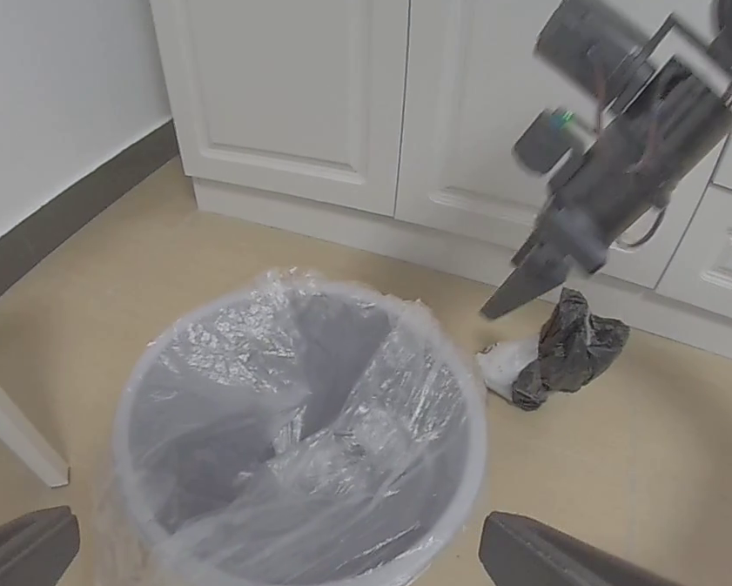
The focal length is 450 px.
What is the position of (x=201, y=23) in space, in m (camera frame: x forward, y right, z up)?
(0.577, -0.228, 0.401)

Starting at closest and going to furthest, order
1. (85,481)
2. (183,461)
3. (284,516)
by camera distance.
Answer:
(284,516), (183,461), (85,481)

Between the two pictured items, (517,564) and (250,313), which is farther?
(250,313)

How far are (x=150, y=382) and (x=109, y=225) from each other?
0.687m

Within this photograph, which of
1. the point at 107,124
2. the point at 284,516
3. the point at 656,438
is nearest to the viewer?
the point at 284,516

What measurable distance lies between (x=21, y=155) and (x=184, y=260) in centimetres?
35.8

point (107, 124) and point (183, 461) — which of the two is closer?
point (183, 461)

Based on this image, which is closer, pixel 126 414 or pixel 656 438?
pixel 126 414

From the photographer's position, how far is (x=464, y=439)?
0.268 m

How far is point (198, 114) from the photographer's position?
0.690 metres

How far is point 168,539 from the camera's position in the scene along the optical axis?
20.1cm

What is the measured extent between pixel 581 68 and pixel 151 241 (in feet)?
2.452

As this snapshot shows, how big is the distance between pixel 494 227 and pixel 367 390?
1.279 ft

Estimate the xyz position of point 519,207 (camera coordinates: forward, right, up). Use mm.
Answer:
(625, 215, 117)

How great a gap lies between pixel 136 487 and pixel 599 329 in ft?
1.501

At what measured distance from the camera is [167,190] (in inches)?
36.11

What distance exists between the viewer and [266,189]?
2.462 ft

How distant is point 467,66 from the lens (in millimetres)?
522

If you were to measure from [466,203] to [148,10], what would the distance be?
79.5 cm

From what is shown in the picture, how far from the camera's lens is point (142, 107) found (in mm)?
891

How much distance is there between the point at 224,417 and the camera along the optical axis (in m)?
0.313

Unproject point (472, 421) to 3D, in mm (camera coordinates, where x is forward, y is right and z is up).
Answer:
(275, 67, -78)

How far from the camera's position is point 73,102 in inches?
27.73
